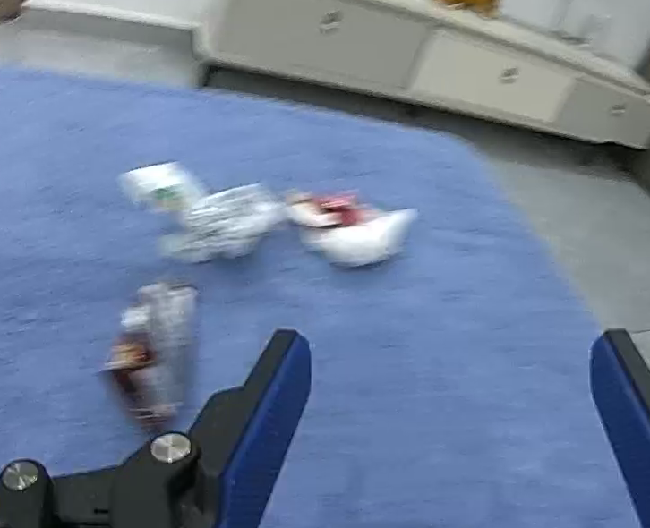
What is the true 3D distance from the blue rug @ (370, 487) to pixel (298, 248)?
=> 19.2 cm
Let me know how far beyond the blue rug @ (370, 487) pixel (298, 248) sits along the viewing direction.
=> 13.2 cm
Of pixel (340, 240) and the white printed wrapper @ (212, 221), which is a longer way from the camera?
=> pixel (340, 240)
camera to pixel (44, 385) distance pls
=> 27.1 cm
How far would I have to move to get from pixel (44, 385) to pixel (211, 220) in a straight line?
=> 14.7 cm
